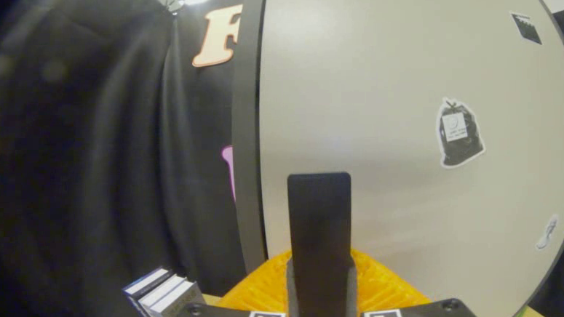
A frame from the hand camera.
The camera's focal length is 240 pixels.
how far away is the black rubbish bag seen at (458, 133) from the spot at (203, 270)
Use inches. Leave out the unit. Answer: 29.3
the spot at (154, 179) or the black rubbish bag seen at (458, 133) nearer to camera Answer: black rubbish bag seen at (458, 133)
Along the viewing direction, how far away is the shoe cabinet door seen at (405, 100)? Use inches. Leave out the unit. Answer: 4.7
